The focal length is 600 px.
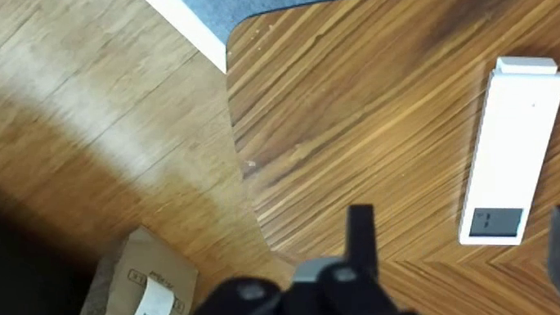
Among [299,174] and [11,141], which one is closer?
[299,174]

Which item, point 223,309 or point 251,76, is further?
point 251,76

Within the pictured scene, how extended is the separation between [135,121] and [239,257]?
48.1 cm

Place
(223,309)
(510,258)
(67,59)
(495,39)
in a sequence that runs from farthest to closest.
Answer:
(67,59)
(510,258)
(495,39)
(223,309)

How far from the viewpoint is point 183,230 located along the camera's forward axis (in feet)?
5.431

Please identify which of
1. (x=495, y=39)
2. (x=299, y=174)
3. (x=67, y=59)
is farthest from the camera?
(x=67, y=59)

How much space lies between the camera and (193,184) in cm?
157.6

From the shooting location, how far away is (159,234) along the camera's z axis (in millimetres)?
1665

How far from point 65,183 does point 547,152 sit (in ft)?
4.621

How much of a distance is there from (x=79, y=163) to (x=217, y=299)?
4.988 feet

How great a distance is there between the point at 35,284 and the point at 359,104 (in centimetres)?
135.9

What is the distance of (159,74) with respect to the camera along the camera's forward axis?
1420 millimetres

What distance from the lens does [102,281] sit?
152.8cm

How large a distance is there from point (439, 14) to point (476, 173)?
0.104 meters

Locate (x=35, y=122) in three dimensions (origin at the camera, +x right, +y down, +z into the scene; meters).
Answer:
(-0.570, -0.082, 1.506)

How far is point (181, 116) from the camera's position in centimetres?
147.2

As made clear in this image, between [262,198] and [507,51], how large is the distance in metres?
0.185

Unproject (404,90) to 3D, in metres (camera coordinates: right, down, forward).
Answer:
(0.076, -0.041, 0.363)

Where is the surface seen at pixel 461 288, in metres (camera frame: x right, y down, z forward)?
(0.141, 0.102, 0.450)

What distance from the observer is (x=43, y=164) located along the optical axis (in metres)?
1.568

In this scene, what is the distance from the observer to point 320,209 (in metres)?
0.416

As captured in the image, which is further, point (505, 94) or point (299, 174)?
point (299, 174)

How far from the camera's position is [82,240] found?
5.548 ft
